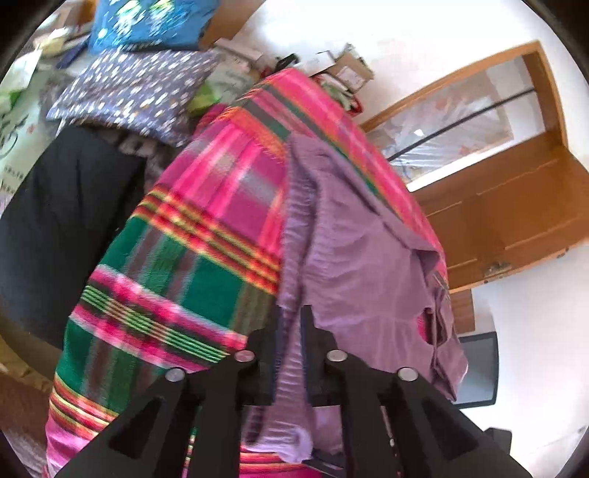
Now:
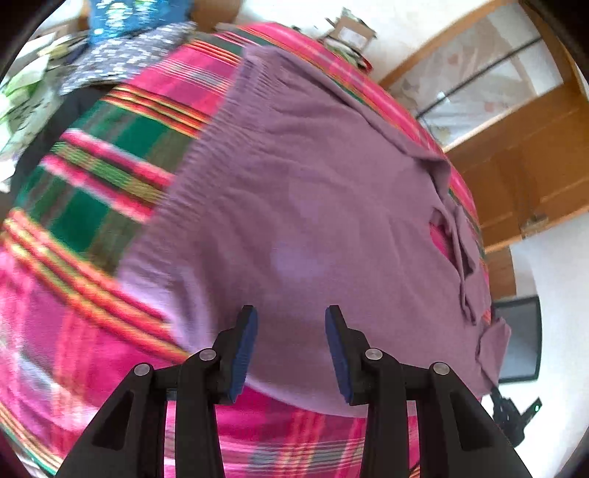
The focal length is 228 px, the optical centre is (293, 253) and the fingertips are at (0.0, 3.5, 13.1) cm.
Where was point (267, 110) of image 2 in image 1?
[329, 252]
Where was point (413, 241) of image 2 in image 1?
[408, 339]
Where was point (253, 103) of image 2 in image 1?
[317, 244]
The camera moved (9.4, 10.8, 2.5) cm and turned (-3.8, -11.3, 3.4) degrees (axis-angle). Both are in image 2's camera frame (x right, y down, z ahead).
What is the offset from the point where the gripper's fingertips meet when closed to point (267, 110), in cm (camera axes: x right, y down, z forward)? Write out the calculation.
In image 1: (329, 252)
Lens distortion: too large to triangulate
Estimated depth: about 17.1 cm
Right of the camera: about -2.3 cm
Down from the camera: about -12.6 cm
Offset = (right, down, depth) - fingertips = (-2.3, -12.6, 17.1) - (0.0, 3.5, 13.1) = (-2.3, -16.1, 4.0) cm
Between the fingers? no
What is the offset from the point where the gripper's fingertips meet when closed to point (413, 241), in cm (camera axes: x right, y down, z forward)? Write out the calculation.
In image 1: (408, 339)
Lens distortion: too large to triangulate
Estimated depth: about 22.8 cm
Right of the camera: about 13.4 cm
Down from the camera: about -1.4 cm
Offset = (right, down, depth) - fingertips = (13.4, -1.4, 22.8) - (0.0, 3.5, 13.1) = (13.4, -4.9, 9.7) cm
Between the fingers? no
